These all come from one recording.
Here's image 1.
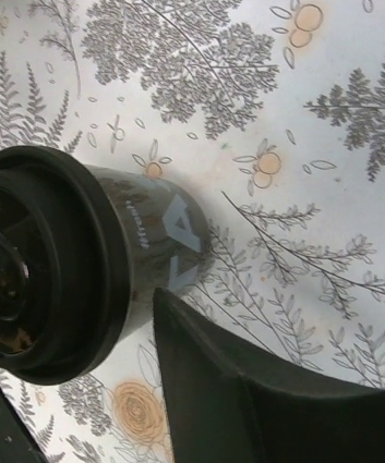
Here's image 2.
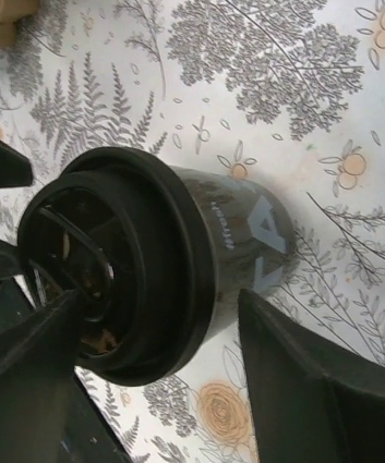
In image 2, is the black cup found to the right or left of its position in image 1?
right
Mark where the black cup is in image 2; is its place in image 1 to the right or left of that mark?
left
